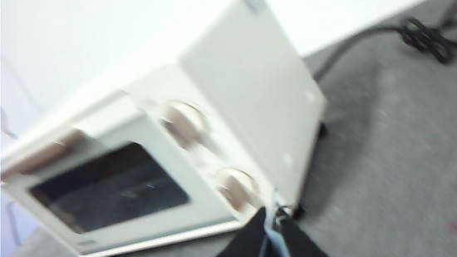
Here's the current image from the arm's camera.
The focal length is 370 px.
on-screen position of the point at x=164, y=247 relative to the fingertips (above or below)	below
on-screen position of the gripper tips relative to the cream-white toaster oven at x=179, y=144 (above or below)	below
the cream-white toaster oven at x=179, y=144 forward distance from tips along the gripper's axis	17.1 centimetres
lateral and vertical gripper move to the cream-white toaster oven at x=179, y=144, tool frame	left 7.6 centimetres, then down 3.9 centimetres
